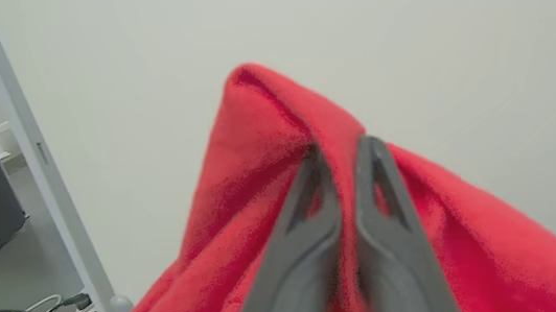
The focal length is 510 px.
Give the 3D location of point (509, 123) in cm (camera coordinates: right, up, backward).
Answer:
(23.7, 3.2, -49.3)

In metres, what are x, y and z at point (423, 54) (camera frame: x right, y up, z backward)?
(0.149, 0.104, -0.502)

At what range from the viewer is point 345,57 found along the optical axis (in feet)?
1.76

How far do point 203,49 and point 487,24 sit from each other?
316 mm

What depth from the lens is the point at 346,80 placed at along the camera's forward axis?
0.55m

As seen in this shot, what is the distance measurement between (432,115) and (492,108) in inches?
2.48

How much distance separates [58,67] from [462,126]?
50.5 centimetres

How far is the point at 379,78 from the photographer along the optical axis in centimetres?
53.0

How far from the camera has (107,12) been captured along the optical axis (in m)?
0.62

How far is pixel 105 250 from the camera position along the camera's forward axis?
31.18 inches

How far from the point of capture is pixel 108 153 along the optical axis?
713 mm

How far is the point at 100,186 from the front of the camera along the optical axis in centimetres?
74.2

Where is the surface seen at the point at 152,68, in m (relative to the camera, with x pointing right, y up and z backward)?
(-0.148, 0.106, -0.633)

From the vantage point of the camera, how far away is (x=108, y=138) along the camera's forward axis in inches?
27.60

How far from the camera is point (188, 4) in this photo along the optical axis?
0.58 meters

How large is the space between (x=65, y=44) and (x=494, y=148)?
0.53m
